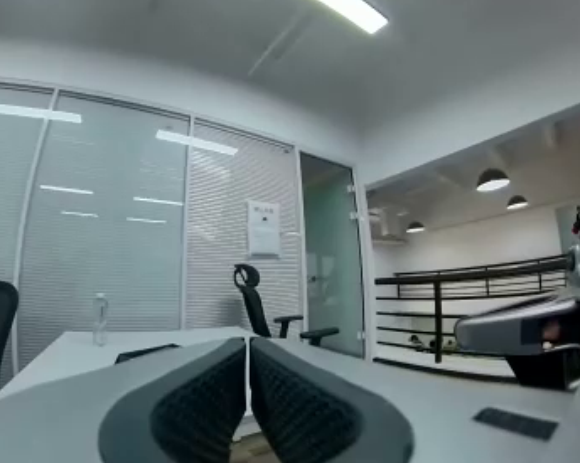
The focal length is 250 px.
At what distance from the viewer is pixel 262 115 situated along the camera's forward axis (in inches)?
93.45

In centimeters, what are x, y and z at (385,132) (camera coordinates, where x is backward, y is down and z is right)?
(-297.0, -119.7, 119.3)

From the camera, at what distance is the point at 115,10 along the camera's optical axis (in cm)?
154.8

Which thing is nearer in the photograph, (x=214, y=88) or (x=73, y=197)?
(x=73, y=197)

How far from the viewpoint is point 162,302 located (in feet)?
5.067

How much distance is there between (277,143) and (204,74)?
3.186 ft

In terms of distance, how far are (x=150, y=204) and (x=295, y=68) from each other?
2427mm

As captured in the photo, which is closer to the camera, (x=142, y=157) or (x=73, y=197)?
(x=73, y=197)

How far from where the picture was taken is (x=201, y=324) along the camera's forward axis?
5.532 ft

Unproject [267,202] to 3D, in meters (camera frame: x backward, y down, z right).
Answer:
(-2.214, -0.252, -0.196)

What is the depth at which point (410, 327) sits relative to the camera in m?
3.060

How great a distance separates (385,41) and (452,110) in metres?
1.174

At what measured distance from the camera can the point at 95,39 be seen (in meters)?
1.436

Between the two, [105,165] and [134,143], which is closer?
[105,165]

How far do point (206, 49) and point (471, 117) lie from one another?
269.3 centimetres

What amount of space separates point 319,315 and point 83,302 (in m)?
2.350

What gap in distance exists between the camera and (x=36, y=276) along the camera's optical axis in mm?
1069

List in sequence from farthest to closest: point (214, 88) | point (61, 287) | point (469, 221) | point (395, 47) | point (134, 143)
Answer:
point (469, 221) → point (395, 47) → point (214, 88) → point (134, 143) → point (61, 287)

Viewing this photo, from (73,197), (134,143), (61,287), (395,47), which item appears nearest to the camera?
(61,287)

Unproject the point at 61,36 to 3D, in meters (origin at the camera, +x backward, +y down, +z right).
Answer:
(-1.247, -1.657, -1.838)

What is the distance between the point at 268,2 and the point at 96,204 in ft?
8.190

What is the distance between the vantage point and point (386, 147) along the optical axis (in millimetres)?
2933

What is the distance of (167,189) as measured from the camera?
66.56 inches
